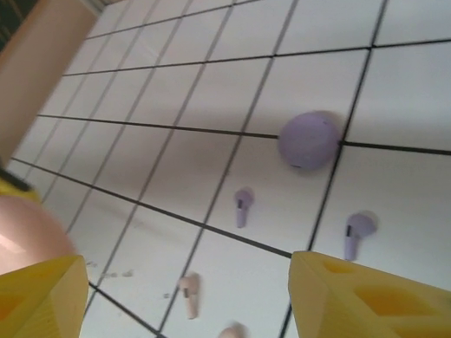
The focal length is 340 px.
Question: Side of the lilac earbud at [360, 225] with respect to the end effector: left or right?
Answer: right

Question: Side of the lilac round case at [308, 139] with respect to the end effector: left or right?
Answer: right

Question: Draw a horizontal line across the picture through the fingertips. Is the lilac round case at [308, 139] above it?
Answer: yes

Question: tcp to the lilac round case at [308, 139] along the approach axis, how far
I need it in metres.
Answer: roughly 0.183 metres

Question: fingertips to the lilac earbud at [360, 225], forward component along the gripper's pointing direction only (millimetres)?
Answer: roughly 118 millimetres

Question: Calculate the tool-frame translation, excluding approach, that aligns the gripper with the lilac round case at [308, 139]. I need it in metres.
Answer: right 0.101 metres, down 0.047 metres

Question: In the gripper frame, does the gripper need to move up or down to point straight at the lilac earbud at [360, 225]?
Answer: down

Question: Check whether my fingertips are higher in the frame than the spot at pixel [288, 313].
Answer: yes

